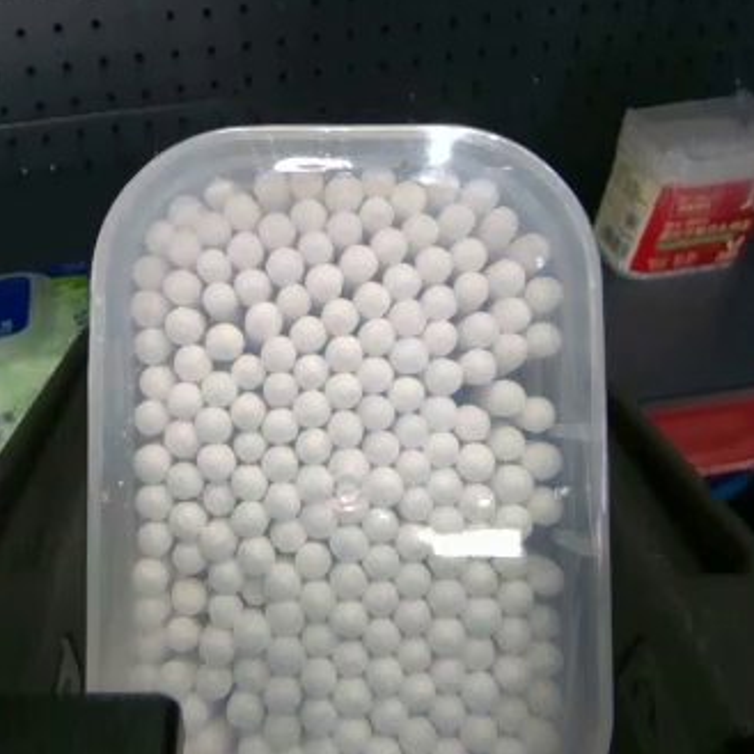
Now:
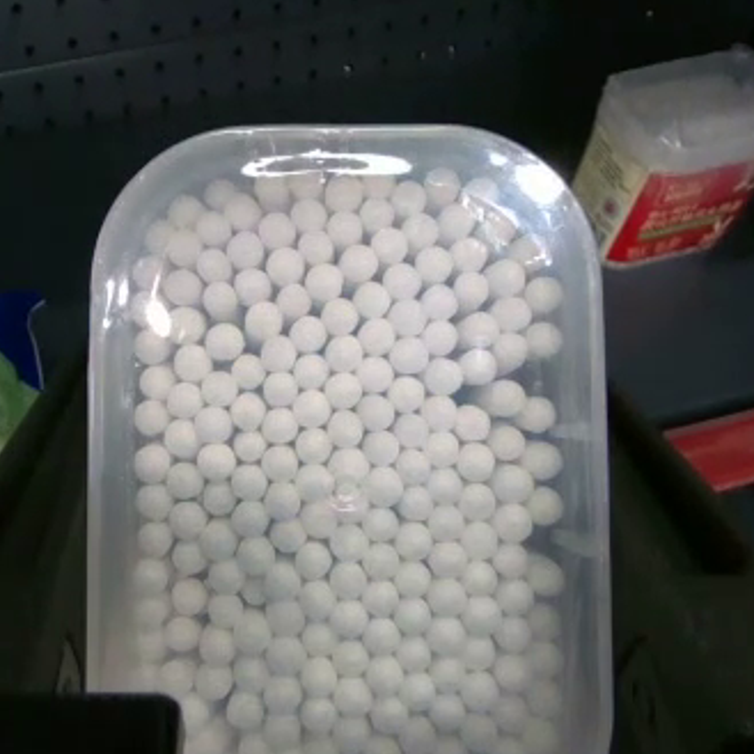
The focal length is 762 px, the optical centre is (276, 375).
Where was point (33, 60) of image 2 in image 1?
[146, 101]
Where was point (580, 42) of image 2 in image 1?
[614, 111]
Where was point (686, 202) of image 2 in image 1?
[698, 215]
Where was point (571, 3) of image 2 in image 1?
[605, 76]
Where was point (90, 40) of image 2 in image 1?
[194, 86]
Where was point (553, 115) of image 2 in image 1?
[587, 164]
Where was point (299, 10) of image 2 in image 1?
[367, 70]
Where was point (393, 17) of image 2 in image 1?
[447, 80]
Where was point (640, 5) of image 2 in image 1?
[668, 82]
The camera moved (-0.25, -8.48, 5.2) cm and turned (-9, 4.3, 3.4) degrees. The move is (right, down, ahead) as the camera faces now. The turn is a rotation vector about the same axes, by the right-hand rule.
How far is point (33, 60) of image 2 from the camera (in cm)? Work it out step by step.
In image 1: (146, 101)
Lens distortion: small
Without the rotation = (146, 101) rotated by (9, -4.3, -3.4) degrees = (53, -39)
Disparity in y = -39 - 60 = -99 px
Pixels from centre = -39 - 375 = -414 px
Depth = (focal length · move down - pixels from centre · move ahead) / disparity = (762 · (-8.48) - (-414) · 5.2) / (-99) = (-6461.76 - (-2152.8)) / (-99) = -4308.96 / (-99) = 43.5 cm
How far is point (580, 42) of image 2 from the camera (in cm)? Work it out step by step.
In image 1: (614, 111)
Lens distortion: small
Without the rotation = (614, 111) rotated by (9, -4.3, -3.4) degrees = (549, -41)
Disparity in y = -41 - 42 = -83 px
Pixels from centre = -41 - 375 = -416 px
Depth = (focal length · move down - pixels from centre · move ahead) / disparity = (762 · (-8.48) - (-416) · 5.2) / (-83) = (-6461.76 - (-2163.2)) / (-83) = -4298.56 / (-83) = 51.8 cm
